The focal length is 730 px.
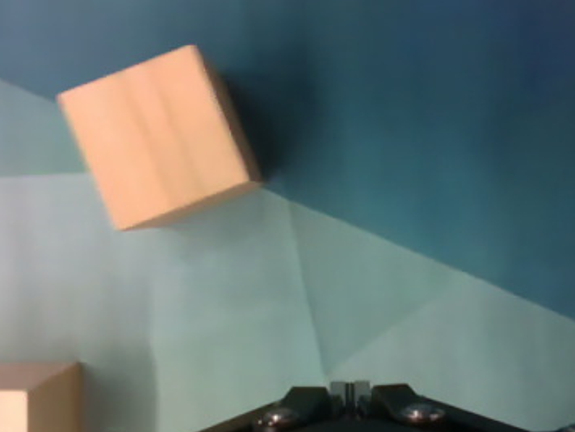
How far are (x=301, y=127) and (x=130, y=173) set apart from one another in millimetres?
91

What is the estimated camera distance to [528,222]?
1.142 feet

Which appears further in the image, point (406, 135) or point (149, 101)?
point (406, 135)

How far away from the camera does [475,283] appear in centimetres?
35.1

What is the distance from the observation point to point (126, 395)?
0.37m

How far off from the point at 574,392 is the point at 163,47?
0.26m

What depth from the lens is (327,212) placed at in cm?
35.6

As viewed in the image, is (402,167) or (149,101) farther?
(402,167)

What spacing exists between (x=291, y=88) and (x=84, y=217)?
0.12 metres

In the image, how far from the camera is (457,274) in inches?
13.84

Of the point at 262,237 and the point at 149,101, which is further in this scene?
the point at 262,237

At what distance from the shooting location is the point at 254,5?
1.169 feet

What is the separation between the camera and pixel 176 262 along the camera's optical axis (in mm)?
362

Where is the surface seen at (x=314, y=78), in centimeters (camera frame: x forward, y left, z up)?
(35.5, -1.3, 6.7)

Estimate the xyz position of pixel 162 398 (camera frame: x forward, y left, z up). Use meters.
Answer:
(0.364, 0.060, -0.088)

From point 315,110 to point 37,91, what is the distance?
134mm

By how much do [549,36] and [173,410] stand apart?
0.26 meters

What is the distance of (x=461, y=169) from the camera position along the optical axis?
0.35 m

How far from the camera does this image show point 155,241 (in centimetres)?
36.3

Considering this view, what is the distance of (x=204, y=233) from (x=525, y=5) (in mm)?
193

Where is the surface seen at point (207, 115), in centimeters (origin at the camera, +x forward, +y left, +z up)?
(30.0, 3.2, 4.1)
